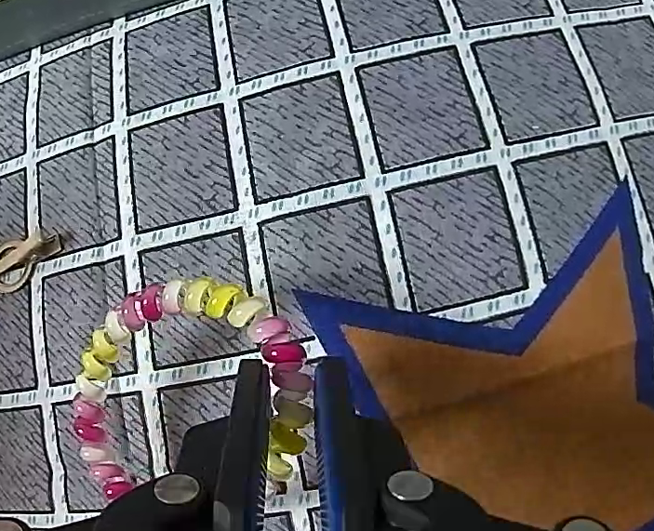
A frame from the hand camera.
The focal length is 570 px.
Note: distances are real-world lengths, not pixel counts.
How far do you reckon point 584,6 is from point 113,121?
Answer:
168 mm.
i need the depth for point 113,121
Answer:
181 mm.
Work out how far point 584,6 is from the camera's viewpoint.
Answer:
169 mm.
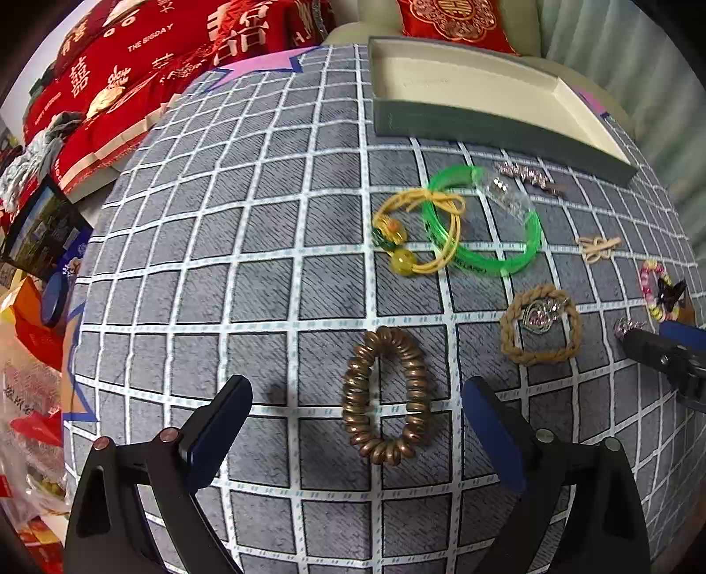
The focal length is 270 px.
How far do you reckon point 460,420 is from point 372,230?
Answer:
104 mm.
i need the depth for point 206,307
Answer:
138 mm.
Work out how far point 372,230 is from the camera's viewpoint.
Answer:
137 mm.
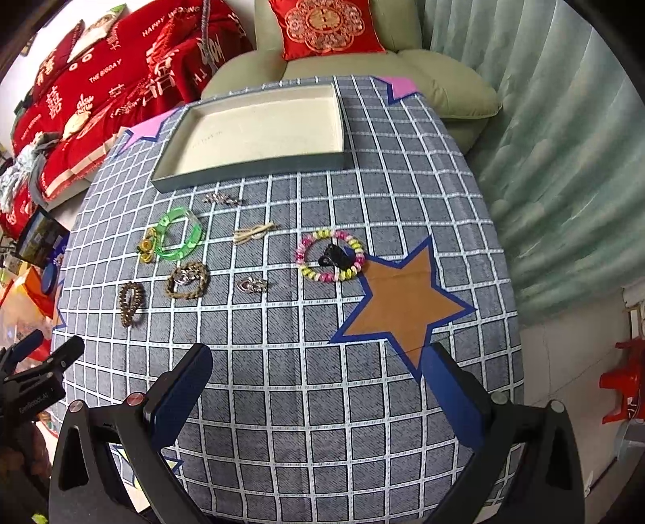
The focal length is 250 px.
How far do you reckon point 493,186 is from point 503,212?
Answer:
103 mm.
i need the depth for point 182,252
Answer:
281 mm.
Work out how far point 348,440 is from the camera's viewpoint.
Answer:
200 mm.
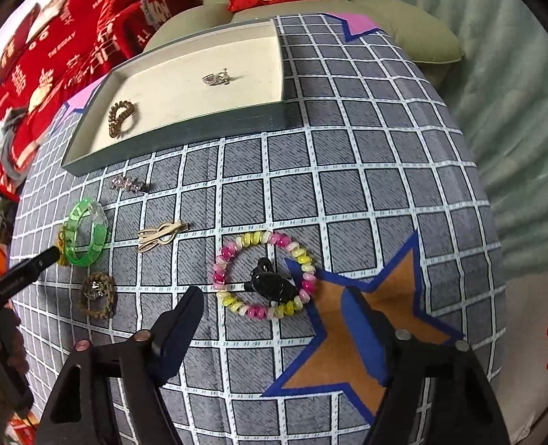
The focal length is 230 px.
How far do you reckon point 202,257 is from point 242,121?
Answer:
115 mm.
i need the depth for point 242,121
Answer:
176 mm.
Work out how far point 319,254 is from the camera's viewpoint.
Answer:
156 mm.
